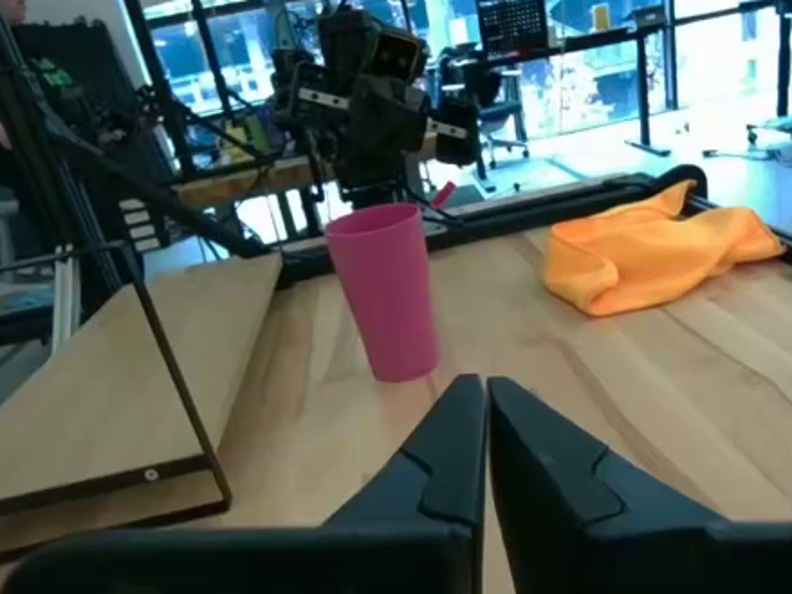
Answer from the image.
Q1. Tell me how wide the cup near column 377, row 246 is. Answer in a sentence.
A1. Edge to edge, the cup near column 377, row 246 spans 6.5 centimetres.

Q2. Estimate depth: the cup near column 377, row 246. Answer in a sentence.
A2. Measured from the camera, the cup near column 377, row 246 is 42.7 centimetres away.

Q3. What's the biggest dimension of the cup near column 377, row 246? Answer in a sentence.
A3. At its longest, the cup near column 377, row 246 measures roughly 14.7 centimetres.

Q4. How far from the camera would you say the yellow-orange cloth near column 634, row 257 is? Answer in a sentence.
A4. From the viewpoint of this photo, the yellow-orange cloth near column 634, row 257 is 55.7 centimetres away.

